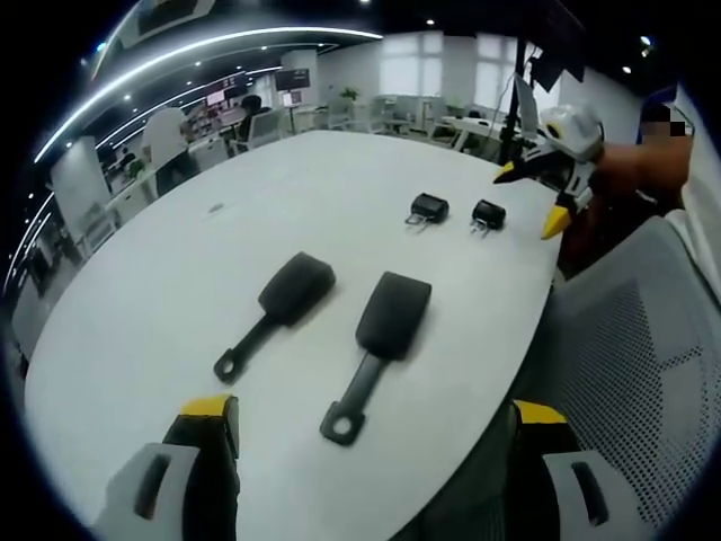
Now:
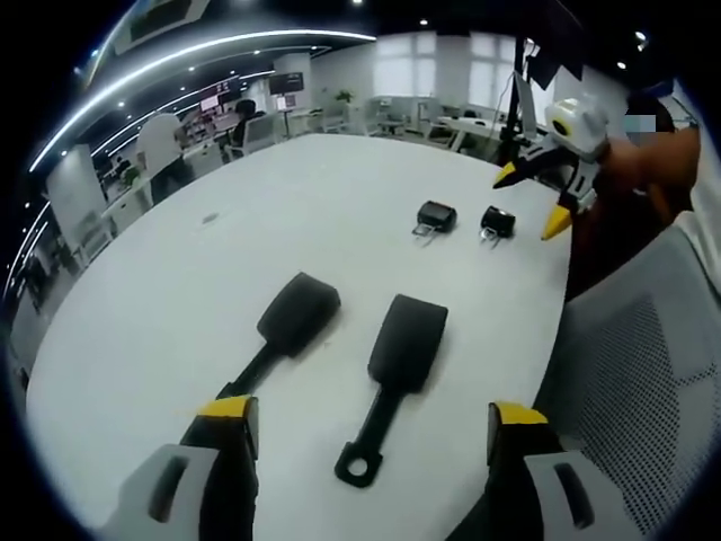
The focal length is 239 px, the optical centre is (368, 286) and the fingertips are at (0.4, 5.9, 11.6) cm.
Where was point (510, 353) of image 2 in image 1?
[494, 329]
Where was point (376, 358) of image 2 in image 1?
[363, 328]
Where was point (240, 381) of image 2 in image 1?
[239, 348]
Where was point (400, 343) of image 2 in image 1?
[385, 315]
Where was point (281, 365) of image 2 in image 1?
[278, 334]
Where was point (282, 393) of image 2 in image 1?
[277, 359]
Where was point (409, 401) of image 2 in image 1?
[393, 367]
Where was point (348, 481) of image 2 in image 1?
[332, 439]
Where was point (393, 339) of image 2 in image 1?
[379, 312]
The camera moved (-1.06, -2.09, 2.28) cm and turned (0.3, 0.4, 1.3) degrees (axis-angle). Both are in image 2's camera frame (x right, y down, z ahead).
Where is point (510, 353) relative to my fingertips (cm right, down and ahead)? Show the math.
Same point in image 1: (494, 329)
Lens distortion: too large to triangulate
Depth ≈ 19.5 cm
Right of the camera ≈ 13.7 cm
Down from the camera ≈ 6.4 cm
Offset = (right, down, depth) - fingertips = (13.7, 6.4, 19.5) - (0.4, 5.9, 11.6) = (13.3, 0.5, 7.9) cm
Is that point where the fingertips would close? no
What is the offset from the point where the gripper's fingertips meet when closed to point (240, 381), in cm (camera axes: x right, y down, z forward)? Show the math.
Same point in image 1: (239, 348)
Lens distortion: too large to triangulate
Depth ≈ 17.3 cm
Right of the camera ≈ -11.0 cm
Down from the camera ≈ 8.2 cm
Offset = (right, down, depth) - fingertips = (-11.0, 8.2, 17.3) - (0.4, 5.9, 11.6) = (-11.4, 2.3, 5.7) cm
Is that point where the fingertips would close? no
